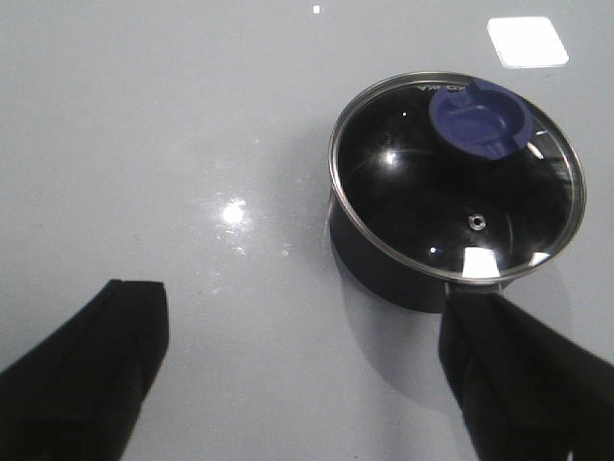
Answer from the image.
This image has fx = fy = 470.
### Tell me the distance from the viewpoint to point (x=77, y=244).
15 inches.

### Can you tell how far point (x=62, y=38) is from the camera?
19 inches.

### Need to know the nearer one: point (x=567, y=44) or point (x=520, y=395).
Point (x=520, y=395).

